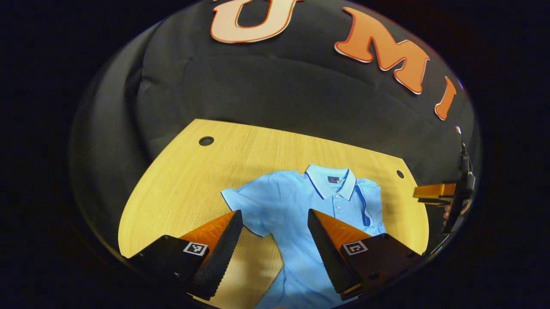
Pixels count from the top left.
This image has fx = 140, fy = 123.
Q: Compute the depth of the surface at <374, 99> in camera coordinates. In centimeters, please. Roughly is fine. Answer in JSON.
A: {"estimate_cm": 33}
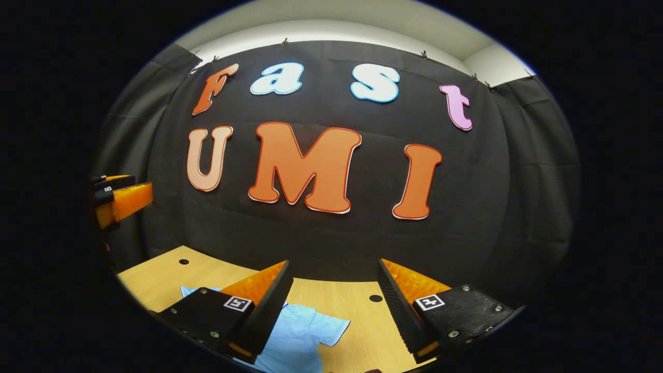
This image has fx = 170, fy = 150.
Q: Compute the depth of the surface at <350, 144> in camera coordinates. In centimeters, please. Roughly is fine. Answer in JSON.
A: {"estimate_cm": 50}
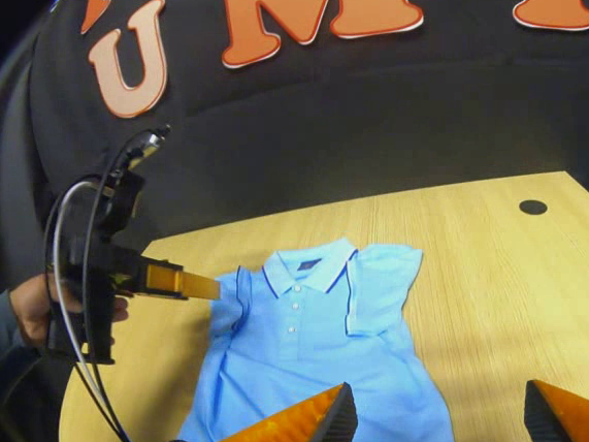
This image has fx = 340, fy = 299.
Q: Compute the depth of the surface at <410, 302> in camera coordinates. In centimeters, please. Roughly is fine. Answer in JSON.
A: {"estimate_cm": 39}
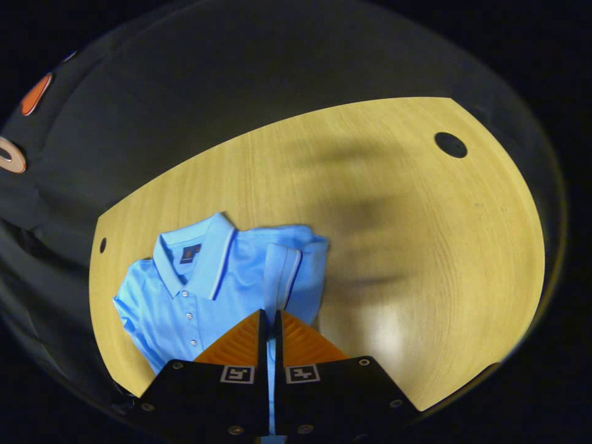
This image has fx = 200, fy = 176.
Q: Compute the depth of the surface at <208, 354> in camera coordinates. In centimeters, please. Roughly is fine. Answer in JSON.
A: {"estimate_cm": 7}
